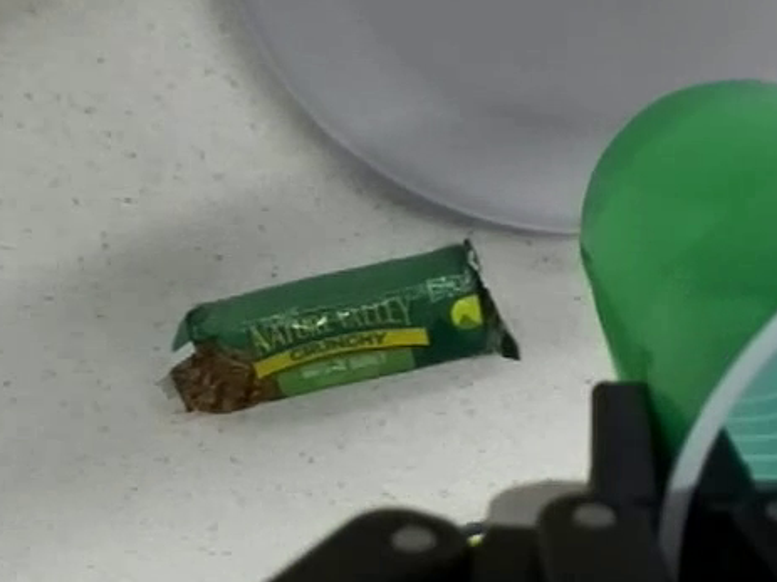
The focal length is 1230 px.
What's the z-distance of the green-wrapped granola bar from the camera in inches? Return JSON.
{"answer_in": 17.9}
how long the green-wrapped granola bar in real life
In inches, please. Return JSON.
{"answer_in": 4.6}
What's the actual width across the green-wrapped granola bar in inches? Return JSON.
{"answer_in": 1.7}
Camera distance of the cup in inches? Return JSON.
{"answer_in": 6.2}
